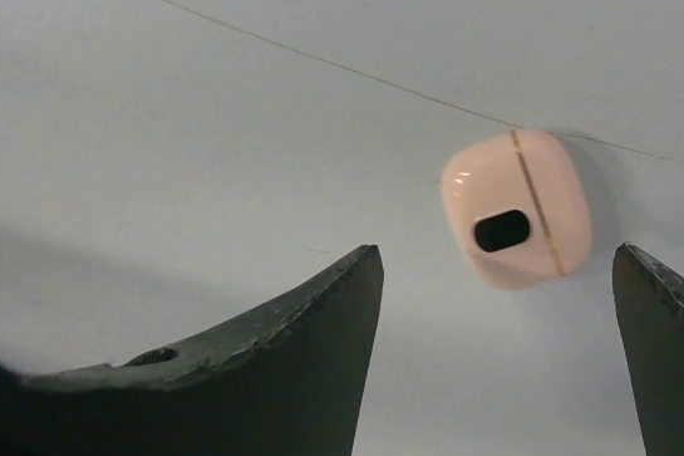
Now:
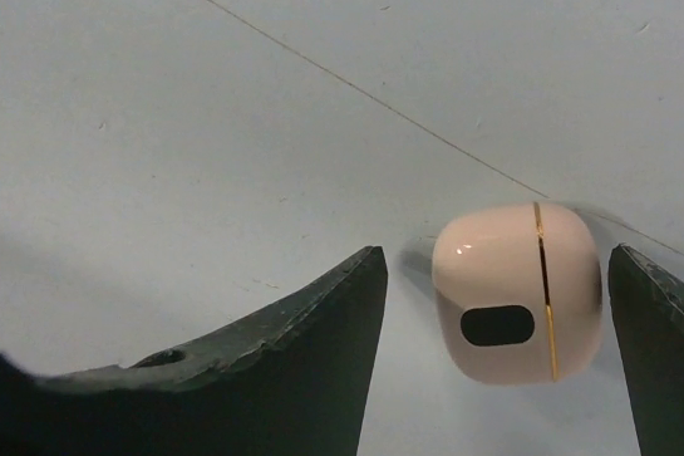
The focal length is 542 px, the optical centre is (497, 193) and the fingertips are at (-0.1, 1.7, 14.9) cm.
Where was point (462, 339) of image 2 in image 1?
[477, 250]
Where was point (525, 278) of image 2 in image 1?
[514, 187]
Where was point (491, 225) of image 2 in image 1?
[479, 152]
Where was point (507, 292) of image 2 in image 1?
[503, 202]
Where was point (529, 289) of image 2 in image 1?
[519, 195]
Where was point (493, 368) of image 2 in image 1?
[511, 273]
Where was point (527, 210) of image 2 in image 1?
[506, 136]
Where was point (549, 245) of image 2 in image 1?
[527, 157]
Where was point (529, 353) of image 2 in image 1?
[533, 252]
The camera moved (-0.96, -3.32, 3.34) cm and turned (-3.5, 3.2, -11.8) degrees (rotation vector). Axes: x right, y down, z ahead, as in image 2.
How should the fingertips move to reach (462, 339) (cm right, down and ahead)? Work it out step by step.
In image 1: (477, 250)
Lens distortion: small
Without the rotation = (477, 250) rotated by (3.5, -3.2, 11.8) degrees = (439, 209)
Disparity in y = 209 - 339 = -130 px
Pixels from centre = 209 - 193 = 16 px
Depth = (focal length * move down - pixels from centre * move ahead) / disparity = (542 * (-3.32) - 16 * 3.34) / (-130) = (-1799.44 - 53.44) / (-130) = -1852.88 / (-130) = 14.3 cm
Right of the camera = (x - centre x) * depth / focal length = (462 - 497) * 14.3 / 542 = -0.9 cm
Down from the camera = (y - centre y) * depth / focal length = (339 - 193) * 14.3 / 542 = 3.9 cm
From the fingertips = (right, down, depth) - fingertips = (-0.9, 3.9, 14.3) - (-0.1, 1.7, 14.9) = (-0.8, 2.2, -0.6) cm
Between the fingers? yes
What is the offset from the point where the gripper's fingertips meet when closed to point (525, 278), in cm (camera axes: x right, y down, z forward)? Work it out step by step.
In image 1: (514, 187)
Lens distortion: small
Without the rotation = (514, 187) rotated by (3.5, -3.2, 11.8) degrees = (488, 155)
Disparity in y = 155 - 278 = -123 px
Pixels from centre = 155 - 193 = -38 px
Depth = (focal length * move down - pixels from centre * move ahead) / disparity = (542 * (-3.32) - (-38) * 3.34) / (-123) = (-1799.44 - (-126.92)) / (-123) = -1672.52 / (-123) = 13.6 cm
Right of the camera = (x - centre x) * depth / focal length = (525 - 497) * 13.6 / 542 = 0.7 cm
Down from the camera = (y - centre y) * depth / focal length = (278 - 193) * 13.6 / 542 = 2.1 cm
From the fingertips = (right, down, depth) - fingertips = (0.7, 2.1, 13.6) - (-0.1, 1.7, 14.9) = (0.8, 0.4, -1.3) cm
Between the fingers? yes
